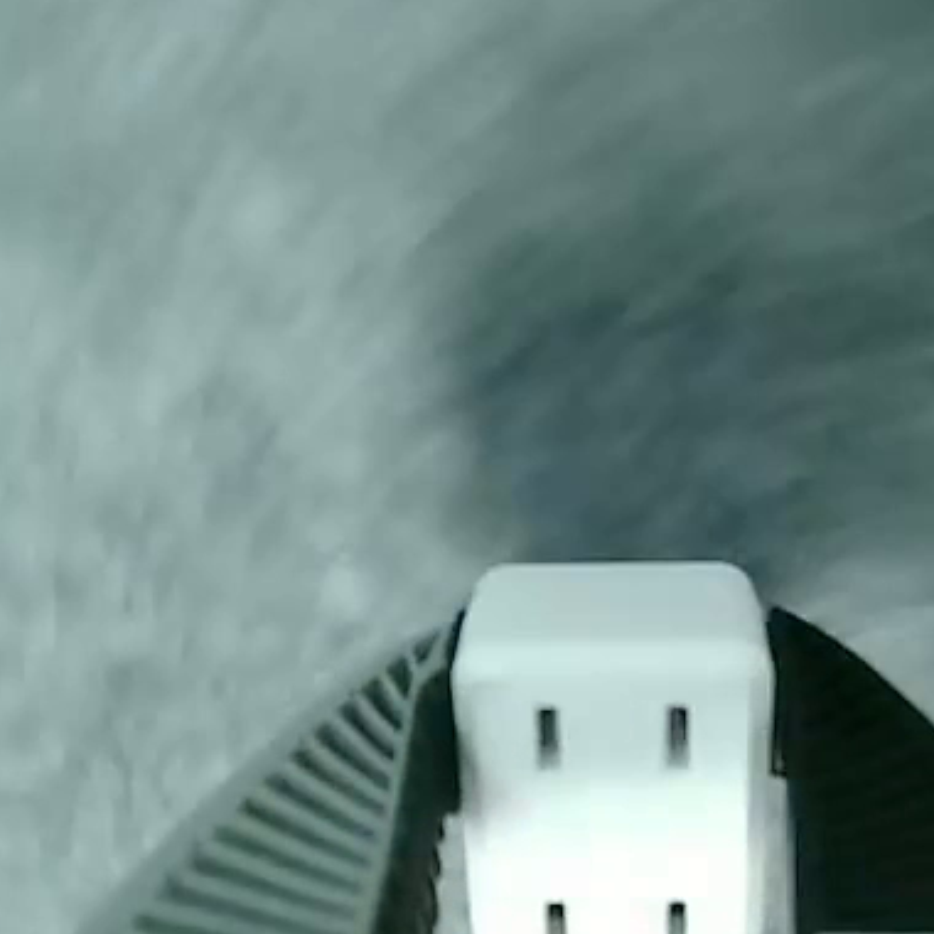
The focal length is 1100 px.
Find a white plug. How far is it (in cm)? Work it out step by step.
Location: (610, 679)
Opposite edges: (463, 808), (763, 808)
Size in the image = 763 - 463 = 300 px
Physical size: about 3.0 cm
Depth = focal length * physical size / size in the image = 1100 * 3.0 / 300 = 11.0 cm
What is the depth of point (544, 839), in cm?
11.4
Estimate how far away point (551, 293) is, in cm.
12.5
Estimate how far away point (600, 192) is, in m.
0.121
